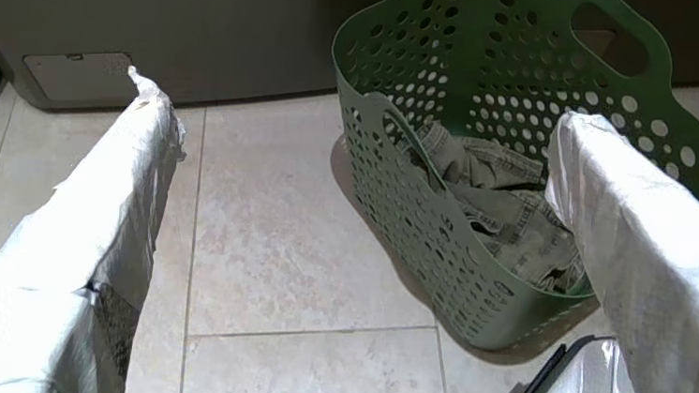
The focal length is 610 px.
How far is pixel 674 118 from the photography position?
627 millimetres

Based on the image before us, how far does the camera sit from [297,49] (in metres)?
0.889

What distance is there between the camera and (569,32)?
68.7 cm

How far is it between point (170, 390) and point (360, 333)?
25.3 centimetres

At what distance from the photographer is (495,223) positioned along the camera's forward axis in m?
0.826

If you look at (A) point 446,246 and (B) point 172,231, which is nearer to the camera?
(A) point 446,246

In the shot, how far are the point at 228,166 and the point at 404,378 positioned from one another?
40.4cm

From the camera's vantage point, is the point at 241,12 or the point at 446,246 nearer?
the point at 446,246

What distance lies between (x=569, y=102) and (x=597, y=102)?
4.5 centimetres

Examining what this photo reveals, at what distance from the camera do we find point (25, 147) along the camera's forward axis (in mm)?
940

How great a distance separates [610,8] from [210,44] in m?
0.526

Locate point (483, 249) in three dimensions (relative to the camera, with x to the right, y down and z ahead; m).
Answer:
(0.114, 0.045, 0.538)

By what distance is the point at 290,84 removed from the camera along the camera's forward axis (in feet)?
3.135

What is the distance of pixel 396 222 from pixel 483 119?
0.809ft

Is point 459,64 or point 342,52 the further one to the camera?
point 459,64

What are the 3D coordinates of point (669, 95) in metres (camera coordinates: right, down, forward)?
(0.319, -0.103, 0.617)

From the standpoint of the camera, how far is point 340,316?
32.37 inches

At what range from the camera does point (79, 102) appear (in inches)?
36.79

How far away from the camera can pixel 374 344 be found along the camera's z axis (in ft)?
2.644

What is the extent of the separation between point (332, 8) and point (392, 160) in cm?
32.2

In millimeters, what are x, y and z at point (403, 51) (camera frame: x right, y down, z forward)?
(67, -188, 771)
